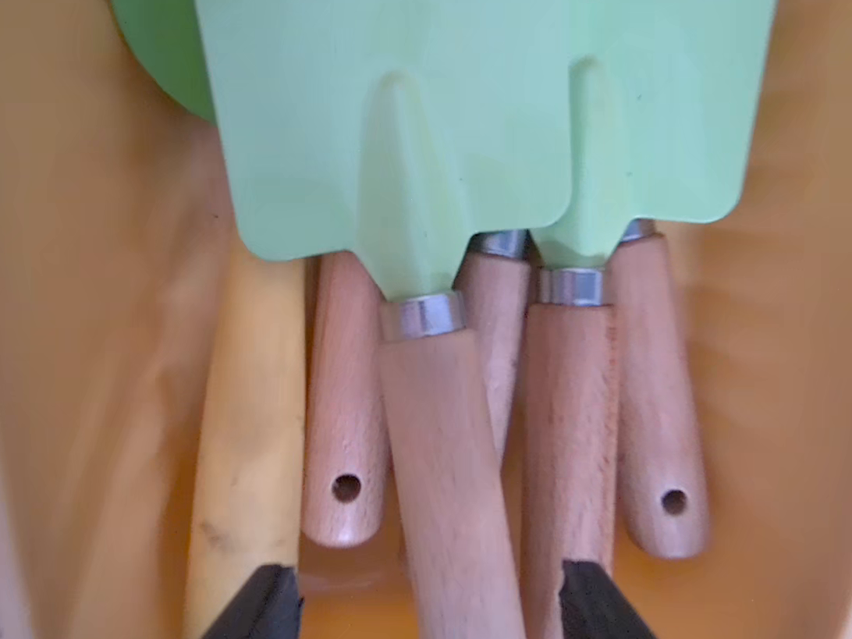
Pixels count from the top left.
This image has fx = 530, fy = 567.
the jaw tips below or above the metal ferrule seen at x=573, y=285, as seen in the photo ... below
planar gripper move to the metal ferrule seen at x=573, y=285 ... right 34mm, up 34mm
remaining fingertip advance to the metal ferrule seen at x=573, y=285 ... 48mm
